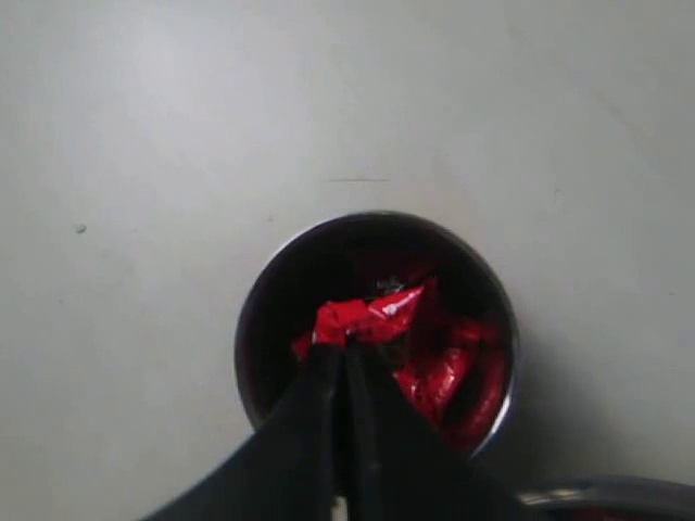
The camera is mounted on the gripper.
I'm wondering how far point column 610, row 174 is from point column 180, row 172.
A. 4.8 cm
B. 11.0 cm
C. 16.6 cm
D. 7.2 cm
C
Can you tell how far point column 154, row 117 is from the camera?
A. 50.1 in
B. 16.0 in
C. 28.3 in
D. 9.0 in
D
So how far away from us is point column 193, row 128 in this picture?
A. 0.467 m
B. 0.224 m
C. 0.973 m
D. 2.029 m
B
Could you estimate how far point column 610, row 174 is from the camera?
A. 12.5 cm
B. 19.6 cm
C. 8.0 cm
B
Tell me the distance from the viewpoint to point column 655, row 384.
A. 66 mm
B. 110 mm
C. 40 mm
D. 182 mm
D
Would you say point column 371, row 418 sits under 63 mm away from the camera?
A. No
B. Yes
A
